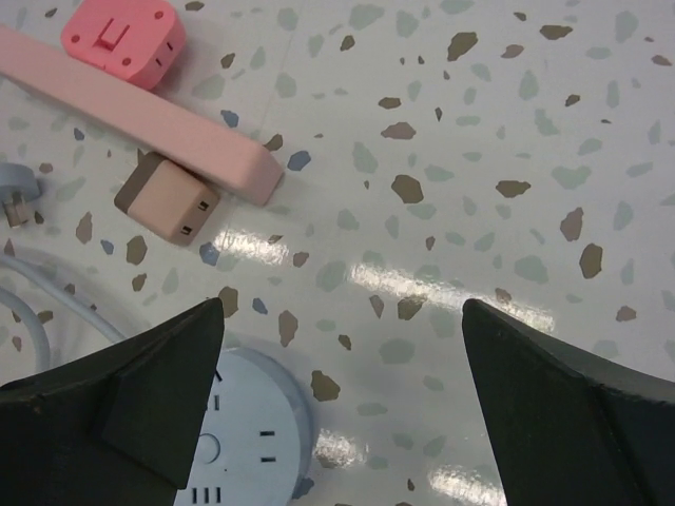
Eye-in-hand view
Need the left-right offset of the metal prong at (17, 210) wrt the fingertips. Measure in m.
left 0.210 m
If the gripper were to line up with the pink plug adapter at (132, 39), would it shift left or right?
left
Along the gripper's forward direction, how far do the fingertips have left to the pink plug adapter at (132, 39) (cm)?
17.9 cm
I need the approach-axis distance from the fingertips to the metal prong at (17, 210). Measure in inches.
4.3 in
